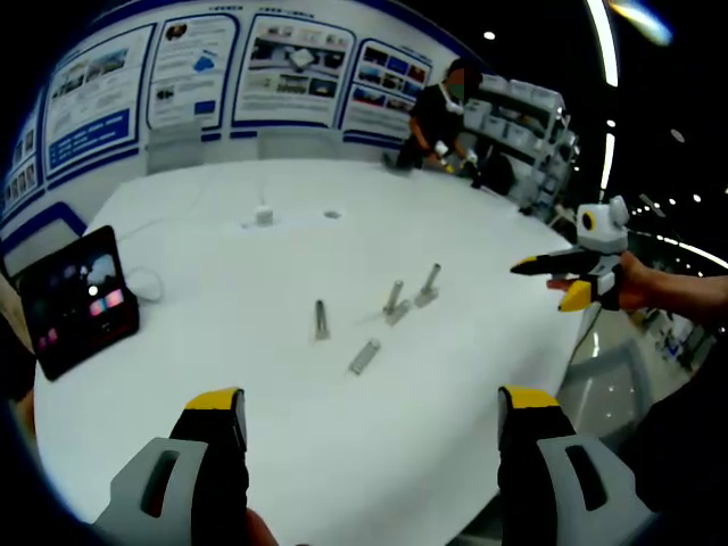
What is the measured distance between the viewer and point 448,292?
1.400ft

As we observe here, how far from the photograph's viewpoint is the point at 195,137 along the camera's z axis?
116.5 centimetres

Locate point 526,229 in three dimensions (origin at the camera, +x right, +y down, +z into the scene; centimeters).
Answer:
(80.2, -25.1, 101.7)

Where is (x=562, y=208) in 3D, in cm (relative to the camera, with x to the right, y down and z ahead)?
(453.6, -163.1, 409.8)

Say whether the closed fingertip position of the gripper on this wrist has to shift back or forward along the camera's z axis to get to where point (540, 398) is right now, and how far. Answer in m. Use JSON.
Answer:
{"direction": "back", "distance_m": 0.040}

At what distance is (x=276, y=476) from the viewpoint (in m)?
0.151

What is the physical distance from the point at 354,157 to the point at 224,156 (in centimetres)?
131.2

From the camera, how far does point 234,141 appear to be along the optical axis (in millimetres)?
1545

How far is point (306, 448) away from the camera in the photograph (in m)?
0.182

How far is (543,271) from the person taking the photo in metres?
0.294

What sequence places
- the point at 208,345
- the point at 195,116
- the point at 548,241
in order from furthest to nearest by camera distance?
1. the point at 195,116
2. the point at 548,241
3. the point at 208,345

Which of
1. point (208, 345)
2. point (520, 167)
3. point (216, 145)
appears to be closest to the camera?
point (208, 345)

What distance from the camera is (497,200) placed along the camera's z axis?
1.371 m

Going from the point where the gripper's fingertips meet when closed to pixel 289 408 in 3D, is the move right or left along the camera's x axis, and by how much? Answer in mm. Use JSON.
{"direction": "left", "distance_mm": 82}

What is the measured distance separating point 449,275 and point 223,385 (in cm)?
43.4

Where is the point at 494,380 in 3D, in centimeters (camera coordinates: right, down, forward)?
(18.1, 14.5, 28.9)

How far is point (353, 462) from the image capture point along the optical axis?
181 millimetres

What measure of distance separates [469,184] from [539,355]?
4.767ft

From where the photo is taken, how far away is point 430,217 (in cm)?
70.7

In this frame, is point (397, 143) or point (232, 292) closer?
point (232, 292)

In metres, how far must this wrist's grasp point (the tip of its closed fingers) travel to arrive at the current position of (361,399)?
0.142

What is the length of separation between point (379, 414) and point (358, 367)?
6.0 centimetres

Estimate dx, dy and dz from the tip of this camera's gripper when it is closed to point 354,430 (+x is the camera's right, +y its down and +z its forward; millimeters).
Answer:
(-17, 94, 93)

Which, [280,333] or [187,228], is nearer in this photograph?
[280,333]

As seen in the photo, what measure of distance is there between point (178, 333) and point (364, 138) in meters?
2.507

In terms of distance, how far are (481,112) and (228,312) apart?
3.023 m

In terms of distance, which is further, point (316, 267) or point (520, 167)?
point (520, 167)
